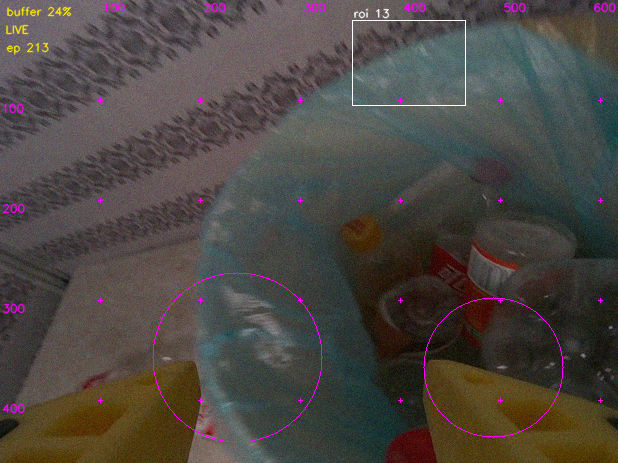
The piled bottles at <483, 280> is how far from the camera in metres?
0.245
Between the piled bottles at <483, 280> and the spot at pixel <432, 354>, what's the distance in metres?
0.063
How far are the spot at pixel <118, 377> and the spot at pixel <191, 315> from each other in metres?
0.164
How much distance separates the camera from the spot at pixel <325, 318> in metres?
0.216
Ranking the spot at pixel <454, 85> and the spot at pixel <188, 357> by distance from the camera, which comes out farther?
spot at pixel <188, 357>
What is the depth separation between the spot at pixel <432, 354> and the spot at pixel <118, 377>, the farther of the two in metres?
0.372
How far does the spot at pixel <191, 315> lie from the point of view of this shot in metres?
0.635
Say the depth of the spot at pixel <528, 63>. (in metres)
0.217
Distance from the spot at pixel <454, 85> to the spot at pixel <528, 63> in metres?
0.044
